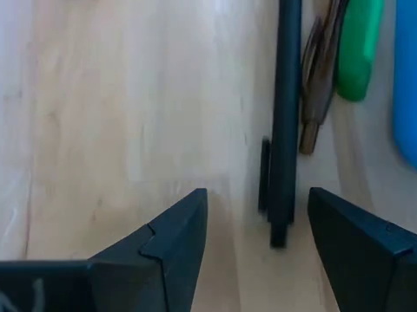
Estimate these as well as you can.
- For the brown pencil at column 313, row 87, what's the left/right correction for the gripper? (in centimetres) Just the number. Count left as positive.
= -1.9
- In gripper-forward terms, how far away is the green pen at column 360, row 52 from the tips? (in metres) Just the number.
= 0.013
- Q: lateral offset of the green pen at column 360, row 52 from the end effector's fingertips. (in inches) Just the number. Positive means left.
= -1.3
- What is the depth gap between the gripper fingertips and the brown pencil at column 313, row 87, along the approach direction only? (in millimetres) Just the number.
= 16
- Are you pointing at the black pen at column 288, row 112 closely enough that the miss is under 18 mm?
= nope
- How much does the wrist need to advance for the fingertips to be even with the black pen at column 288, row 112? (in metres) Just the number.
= 0.012
